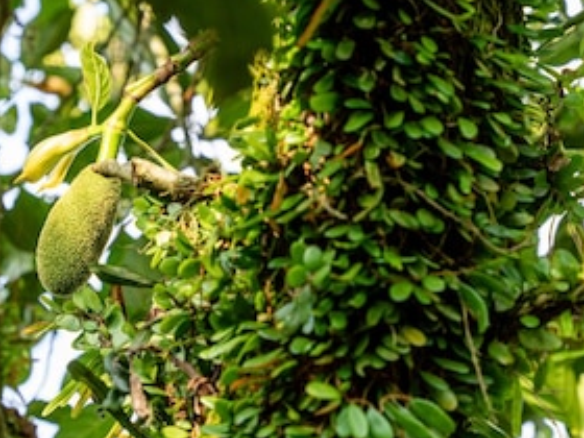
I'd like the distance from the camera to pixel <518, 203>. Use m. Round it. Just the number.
1.72
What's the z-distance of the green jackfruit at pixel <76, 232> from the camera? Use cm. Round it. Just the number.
182
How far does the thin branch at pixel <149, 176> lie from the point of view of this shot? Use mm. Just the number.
1839
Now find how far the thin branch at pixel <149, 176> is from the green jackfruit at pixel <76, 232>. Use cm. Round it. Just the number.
8
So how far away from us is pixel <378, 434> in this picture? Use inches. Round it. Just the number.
62
